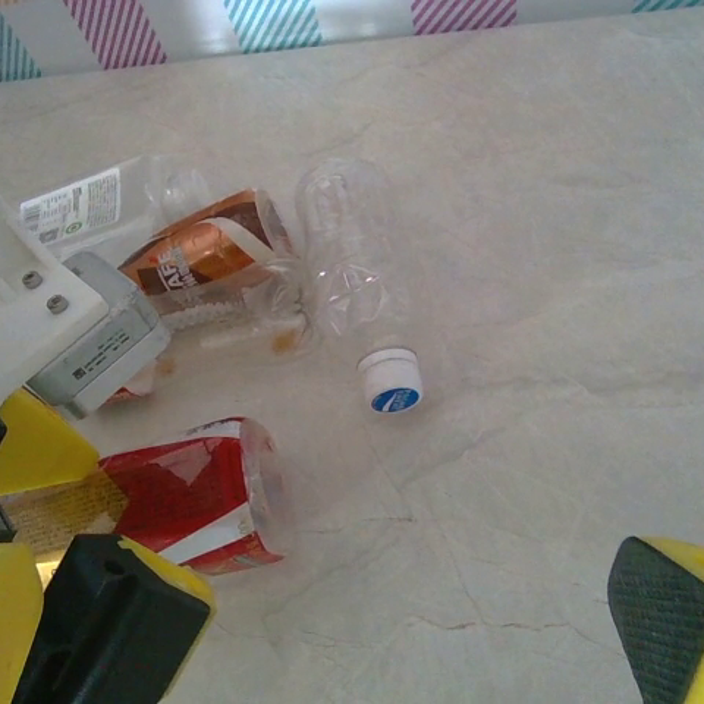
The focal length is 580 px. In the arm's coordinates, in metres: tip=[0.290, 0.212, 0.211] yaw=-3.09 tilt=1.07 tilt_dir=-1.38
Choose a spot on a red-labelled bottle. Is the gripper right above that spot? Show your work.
Red-labelled bottle: pixel (198, 499)
Where the gripper would land: (435, 679)
Error right in the image ~ -0.092 m
Error up in the image ~ 0.068 m
Image right, in the arm's axes = (cos(yaw), sin(yaw)) = (cos(-3.09), sin(-3.09)) = (-0.999, -0.052)
Image up, in the arm's axes = (-sin(yaw), cos(yaw)) = (0.052, -0.999)
Move = error right * image right + error up * image up = -0.092 * (-0.999, -0.052) + 0.068 * (0.052, -0.999) = (0.095, -0.063) m
New position = tip + move = (0.290, 0.212) + (0.095, -0.063) = (0.385, 0.149) m
Distance to move = sqrt(0.095**2 + (-0.063)**2) = 0.114 m
Lined up (within 0.02 m)? 0.114 >= 0.02, so no
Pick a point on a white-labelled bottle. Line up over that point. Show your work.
White-labelled bottle: pixel (88, 203)
Where the gripper would land: (435, 679)
Error right in the image ~ -0.210 m
Error up in the image ~ 0.305 m
Image right, in the arm's axes = (cos(yaw), sin(yaw)) = (cos(-3.09), sin(-3.09)) = (-0.999, -0.052)
Image up, in the arm's axes = (-sin(yaw), cos(yaw)) = (0.052, -0.999)
Move = error right * image right + error up * image up = -0.210 * (-0.999, -0.052) + 0.305 * (0.052, -0.999) = (0.226, -0.294) m
New position = tip + move = (0.290, 0.212) + (0.226, -0.294) = (0.516, -0.082) m
Distance to move = sqrt(0.226**2 + (-0.294)**2) = 0.371 m
Lined up already (within 0.02 m)? 0.371 >= 0.02, so no
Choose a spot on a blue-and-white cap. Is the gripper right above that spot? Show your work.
Blue-and-white cap: pixel (393, 382)
Where the gripper would land: (435, 679)
Error right in the image ~ -0.002 m
Error up in the image ~ 0.125 m
Image right, in the arm's axes = (cos(yaw), sin(yaw)) = (cos(-3.09), sin(-3.09)) = (-0.999, -0.052)
Image up, in the arm's axes = (-sin(yaw), cos(yaw)) = (0.052, -0.999)
Move = error right * image right + error up * image up = -0.002 * (-0.999, -0.052) + 0.125 * (0.052, -0.999) = (0.008, -0.125) m
New position = tip + move = (0.290, 0.212) + (0.008, -0.125) = (0.298, 0.087) m
Distance to move = sqrt(0.008**2 + (-0.125)**2) = 0.125 m
Lined up (within 0.02 m)? 0.125 >= 0.02, so no
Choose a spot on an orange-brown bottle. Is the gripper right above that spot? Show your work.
Orange-brown bottle: pixel (206, 261)
Where the gripper would land: (435, 679)
Error right in the image ~ -0.108 m
Error up in the image ~ 0.223 m
Image right, in the arm's axes = (cos(yaw), sin(yaw)) = (cos(-3.09), sin(-3.09)) = (-0.999, -0.052)
Image up, in the arm's axes = (-sin(yaw), cos(yaw)) = (0.052, -0.999)
Move = error right * image right + error up * image up = -0.108 * (-0.999, -0.052) + 0.223 * (0.052, -0.999) = (0.119, -0.217) m
New position = tip + move = (0.290, 0.212) + (0.119, -0.217) = (0.409, -0.005) m
Distance to move = sqrt(0.119**2 + (-0.217)**2) = 0.247 m
Lined up (within 0.02 m)? 0.247 >= 0.02, so no
